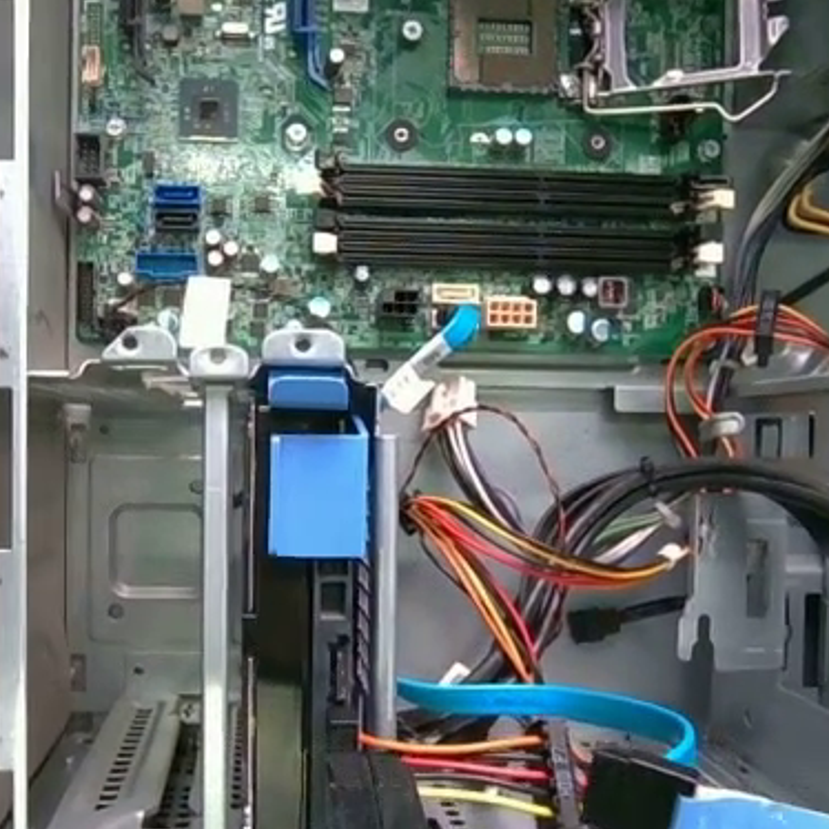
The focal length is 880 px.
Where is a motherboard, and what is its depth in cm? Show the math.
Position in the image: (335, 120)
Edge pixels: (74, 138), (723, 138)
Size in the image = 723 - 74 = 649 px
Physical size: about 24.5 cm
Depth = focal length * physical size / size in the image = 880 * 24.5 / 649 = 33.2 cm
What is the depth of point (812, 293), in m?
0.348
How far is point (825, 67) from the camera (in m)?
0.291
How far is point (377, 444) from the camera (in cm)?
19.8
